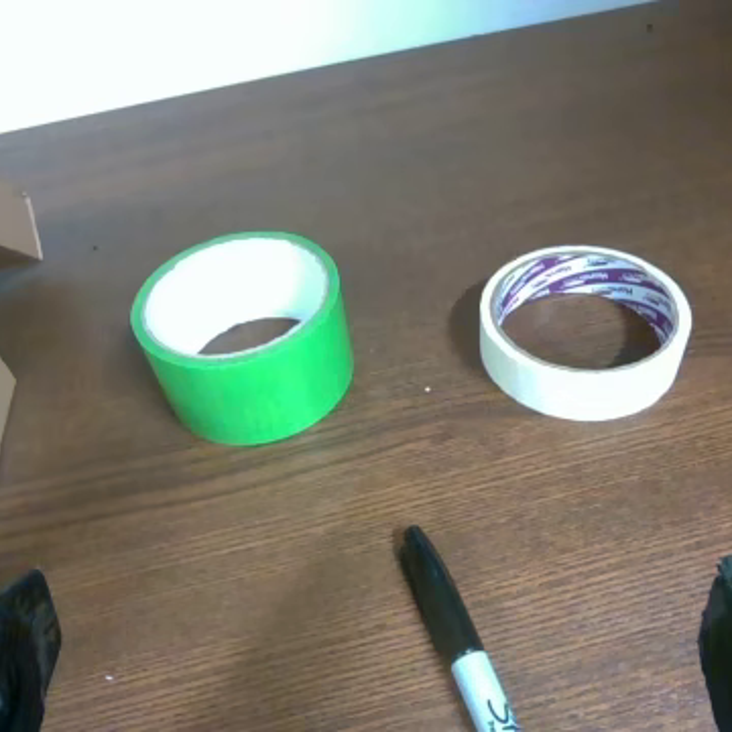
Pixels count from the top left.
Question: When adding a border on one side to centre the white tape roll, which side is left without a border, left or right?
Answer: Left.

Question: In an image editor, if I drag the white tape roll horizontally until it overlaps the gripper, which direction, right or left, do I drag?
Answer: Left.

